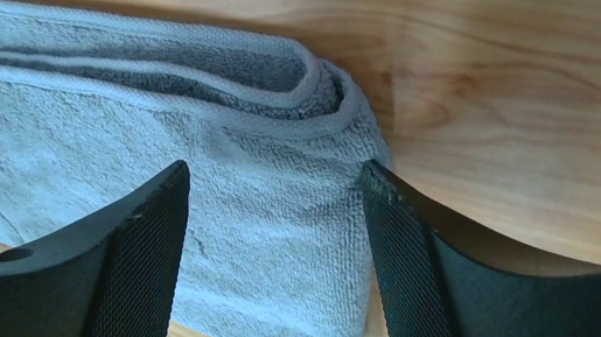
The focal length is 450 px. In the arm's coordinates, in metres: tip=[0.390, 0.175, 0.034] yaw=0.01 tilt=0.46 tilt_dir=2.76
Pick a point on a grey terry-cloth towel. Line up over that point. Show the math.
Grey terry-cloth towel: pixel (49, 109)
Where the gripper would land: (280, 164)
Offset right in the picture ≈ -0.109 m
Offset up in the picture ≈ -0.013 m, after correcting for the viewing angle (in raw pixels, the point is above the landing spot)
Picture right, in the arm's axes = (cos(yaw), sin(yaw)) = (cos(0.01), sin(0.01)) = (1.000, 0.010)
Picture up, in the arm's axes = (-sin(yaw), cos(yaw)) = (-0.010, 1.000)
Move = offset right * picture right + offset up * picture up = -0.109 * (1.000, 0.010) + (-0.013) * (-0.010, 1.000) = (-0.109, -0.014) m
Goal = tip + move = (0.390, 0.175) + (-0.109, -0.014) = (0.281, 0.161) m
Length of the move = sqrt((-0.109)^2 + (-0.014)^2) = 0.110 m
Lined up to begin with (within 0.02 m)? 0.110 >= 0.02, so no
